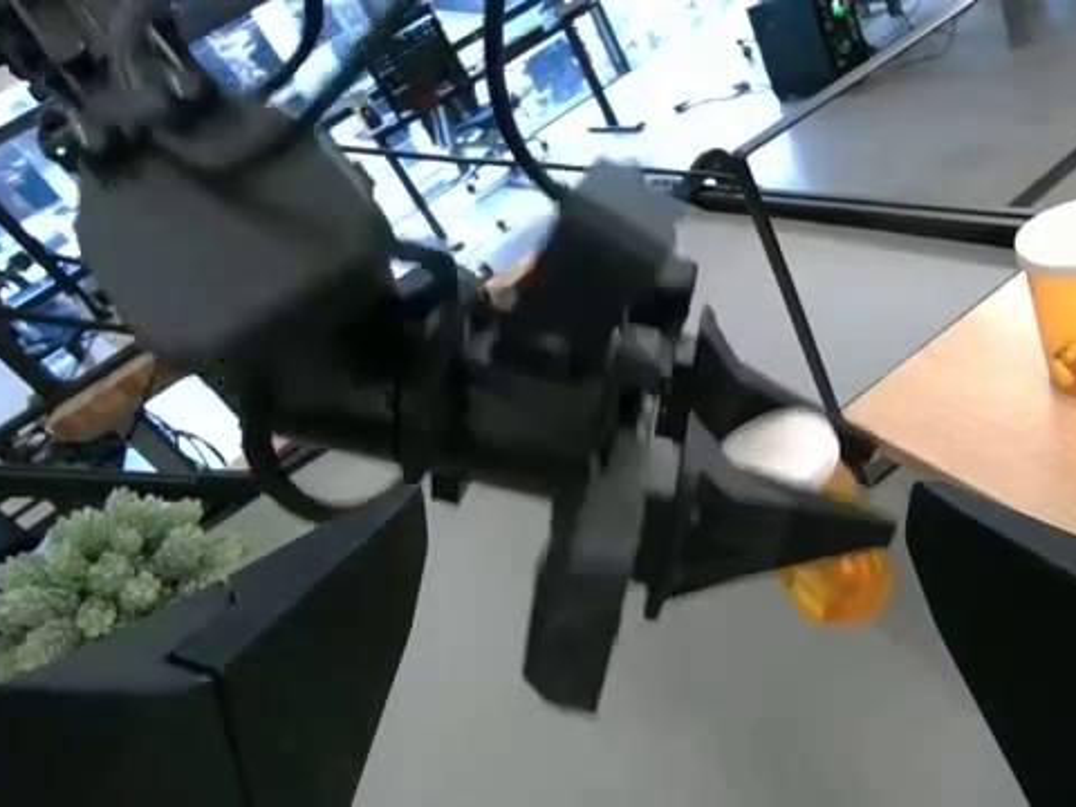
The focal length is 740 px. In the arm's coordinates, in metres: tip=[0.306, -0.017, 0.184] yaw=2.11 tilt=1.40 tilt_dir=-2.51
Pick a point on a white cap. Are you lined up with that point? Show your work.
White cap: pixel (785, 449)
Spot straight below the gripper: below the image
Error right in the image ≈ 0.010 m
Error up in the image ≈ 0.107 m
Image right, in the arm's axes = (cos(yaw), sin(yaw)) = (cos(2.11), sin(2.11)) = (-0.513, 0.858)
Image up, in the arm's axes = (-sin(yaw), cos(yaw)) = (-0.858, -0.513)
Move = error right × image right + error up × image up = 0.010 × (-0.513, 0.858) + 0.107 × (-0.858, -0.513) = (-0.097, -0.046) m
Target = tip + move = (0.306, -0.017) + (-0.097, -0.046) = (0.209, -0.063) m
Distance to move = √((-0.097)² + (-0.046)²) = 0.107 m
Lined up (within 0.02 m)? 0.107 ≥ 0.02, so no
